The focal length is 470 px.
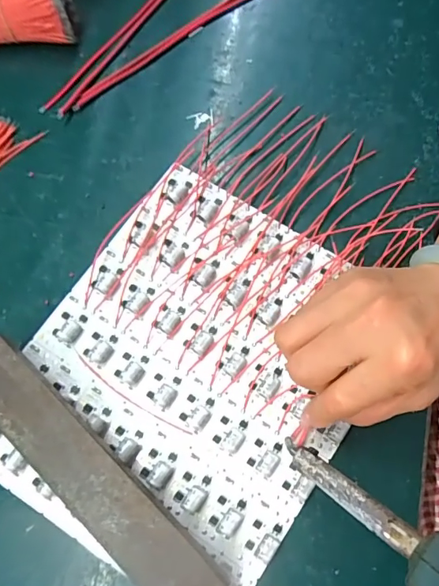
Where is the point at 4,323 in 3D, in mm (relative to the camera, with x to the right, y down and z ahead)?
(-141, 22, 329)

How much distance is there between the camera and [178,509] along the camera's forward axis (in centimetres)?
27.1

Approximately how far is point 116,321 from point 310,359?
14.7cm

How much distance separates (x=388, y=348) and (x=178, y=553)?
155mm

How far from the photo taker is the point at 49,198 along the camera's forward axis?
14.34 inches

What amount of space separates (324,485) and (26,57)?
0.397 m

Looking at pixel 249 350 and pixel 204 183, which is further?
pixel 204 183

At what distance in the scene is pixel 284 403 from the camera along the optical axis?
0.285m

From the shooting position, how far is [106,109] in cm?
39.0

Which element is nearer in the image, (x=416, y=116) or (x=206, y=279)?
(x=206, y=279)

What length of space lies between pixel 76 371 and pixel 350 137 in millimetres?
257

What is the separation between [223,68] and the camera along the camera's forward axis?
0.392 metres

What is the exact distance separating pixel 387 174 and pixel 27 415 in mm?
286

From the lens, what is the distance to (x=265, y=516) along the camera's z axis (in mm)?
262

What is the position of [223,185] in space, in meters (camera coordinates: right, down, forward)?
(0.004, -0.076, 0.351)

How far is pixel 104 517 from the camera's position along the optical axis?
249mm

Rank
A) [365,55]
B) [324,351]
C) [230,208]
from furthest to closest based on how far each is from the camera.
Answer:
[365,55] > [230,208] > [324,351]

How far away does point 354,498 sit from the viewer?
207 mm

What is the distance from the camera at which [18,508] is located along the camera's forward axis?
11.03 inches

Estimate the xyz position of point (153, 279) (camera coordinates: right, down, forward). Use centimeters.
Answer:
(-4.3, -0.7, 32.8)

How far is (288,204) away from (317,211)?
0.069ft

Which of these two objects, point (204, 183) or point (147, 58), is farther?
point (147, 58)

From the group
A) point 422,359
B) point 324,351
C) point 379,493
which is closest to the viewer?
point 422,359
